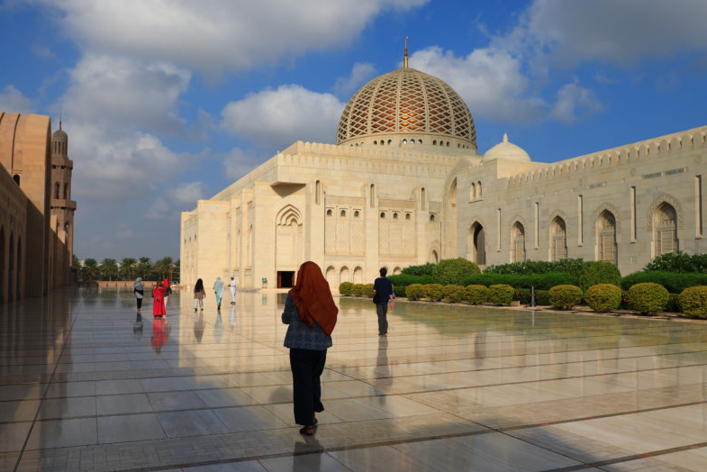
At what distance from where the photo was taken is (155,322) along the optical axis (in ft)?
46.8

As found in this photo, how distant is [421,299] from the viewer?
1045 inches

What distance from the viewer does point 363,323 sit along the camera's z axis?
13949mm

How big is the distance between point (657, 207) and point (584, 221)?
3.60 m

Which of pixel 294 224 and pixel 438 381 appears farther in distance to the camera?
pixel 294 224

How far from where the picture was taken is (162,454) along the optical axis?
390cm

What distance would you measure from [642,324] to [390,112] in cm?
3572

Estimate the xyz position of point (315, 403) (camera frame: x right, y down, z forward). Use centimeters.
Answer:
(-28, 124, 460)

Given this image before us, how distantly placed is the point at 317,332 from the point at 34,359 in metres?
5.13

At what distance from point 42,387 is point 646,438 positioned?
536cm

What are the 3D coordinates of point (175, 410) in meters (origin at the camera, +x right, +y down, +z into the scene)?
(-1.46, 1.43, 5.13)

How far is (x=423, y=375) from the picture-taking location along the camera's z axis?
22.4 ft

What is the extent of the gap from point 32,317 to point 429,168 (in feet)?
98.4

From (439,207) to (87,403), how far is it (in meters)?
36.9

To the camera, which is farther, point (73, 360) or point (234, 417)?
point (73, 360)

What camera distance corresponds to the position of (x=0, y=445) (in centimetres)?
406

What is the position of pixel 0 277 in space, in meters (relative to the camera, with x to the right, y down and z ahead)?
(-11.88, 1.42, 21.36)

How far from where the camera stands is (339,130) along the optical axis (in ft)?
166

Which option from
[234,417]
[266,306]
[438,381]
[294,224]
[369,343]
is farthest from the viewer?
[294,224]

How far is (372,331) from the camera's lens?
11.9 meters

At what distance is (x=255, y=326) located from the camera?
13.3 metres

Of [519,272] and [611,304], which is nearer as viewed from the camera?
[611,304]

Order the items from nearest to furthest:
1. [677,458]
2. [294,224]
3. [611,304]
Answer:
1. [677,458]
2. [611,304]
3. [294,224]
